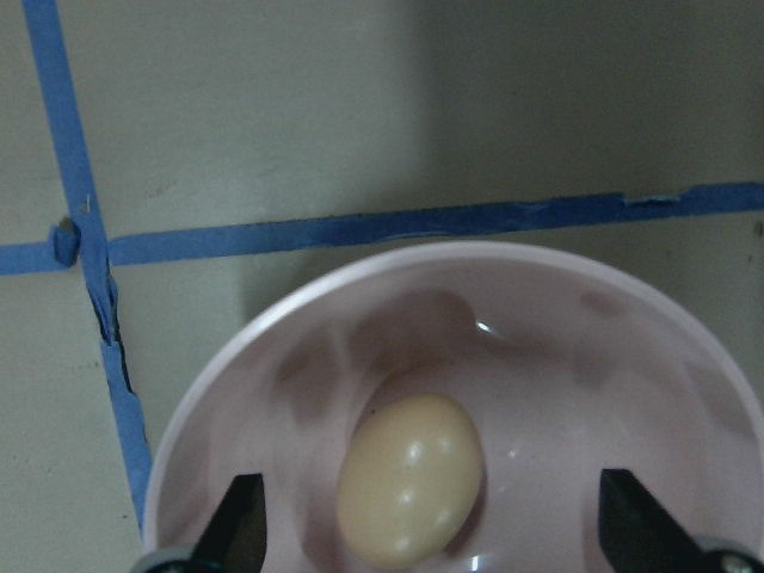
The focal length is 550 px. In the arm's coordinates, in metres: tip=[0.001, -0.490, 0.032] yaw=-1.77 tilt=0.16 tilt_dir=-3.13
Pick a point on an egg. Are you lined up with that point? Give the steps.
Egg: pixel (412, 466)
Where the gripper would land: (427, 486)
Error right in the image ~ -0.004 m
Error up in the image ~ 0.006 m
Image right, in the arm's axes = (cos(yaw), sin(yaw)) = (cos(-1.77), sin(-1.77)) = (-0.198, -0.980)
Image up, in the arm's axes = (-sin(yaw), cos(yaw)) = (0.980, -0.198)
Move = error right * image right + error up * image up = -0.004 * (-0.198, -0.980) + 0.006 * (0.980, -0.198) = (0.007, 0.003) m
Target = tip + move = (0.001, -0.490) + (0.007, 0.003) = (0.008, -0.487) m
Length of the move = sqrt(0.007**2 + 0.003**2) = 0.008 m
Lined up (within 0.02 m)? 0.008 < 0.02, so yes
